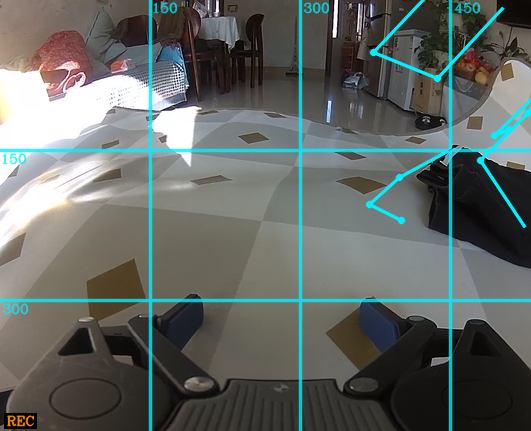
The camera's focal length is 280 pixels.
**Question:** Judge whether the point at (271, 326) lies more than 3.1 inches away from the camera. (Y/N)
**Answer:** Y.

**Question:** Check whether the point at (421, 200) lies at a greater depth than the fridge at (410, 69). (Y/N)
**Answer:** N.

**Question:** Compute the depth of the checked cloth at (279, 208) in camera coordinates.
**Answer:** 9.7 inches.

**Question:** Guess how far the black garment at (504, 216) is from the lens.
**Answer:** 7.1 inches.

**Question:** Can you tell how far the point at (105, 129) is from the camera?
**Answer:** 24.5 inches.

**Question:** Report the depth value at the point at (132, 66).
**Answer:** 57.0 inches.

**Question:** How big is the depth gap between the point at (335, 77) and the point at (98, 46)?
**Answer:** 97.3 inches.

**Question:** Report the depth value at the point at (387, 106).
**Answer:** 89.8 inches.

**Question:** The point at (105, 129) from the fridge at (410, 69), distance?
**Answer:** 87.0 inches.

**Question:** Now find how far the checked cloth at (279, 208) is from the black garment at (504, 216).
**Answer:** 8.2 inches.

